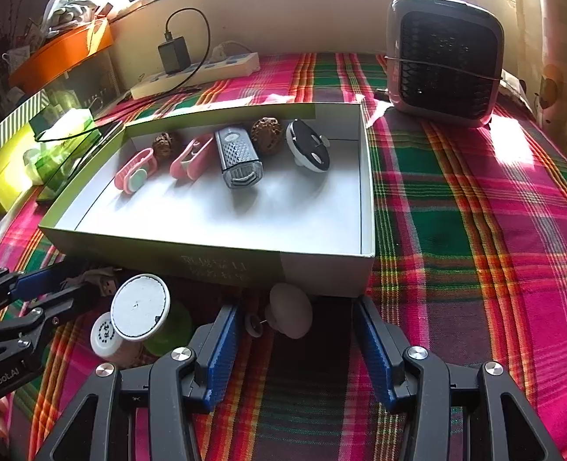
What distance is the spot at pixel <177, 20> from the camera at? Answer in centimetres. around 40.9 cm
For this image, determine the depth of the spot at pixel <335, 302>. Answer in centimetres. around 12.9 cm
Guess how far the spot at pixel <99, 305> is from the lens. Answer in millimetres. around 144 mm
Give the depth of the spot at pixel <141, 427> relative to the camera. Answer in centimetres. around 9.4 cm
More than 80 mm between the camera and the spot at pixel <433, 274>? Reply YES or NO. YES
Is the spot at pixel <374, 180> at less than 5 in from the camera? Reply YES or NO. NO
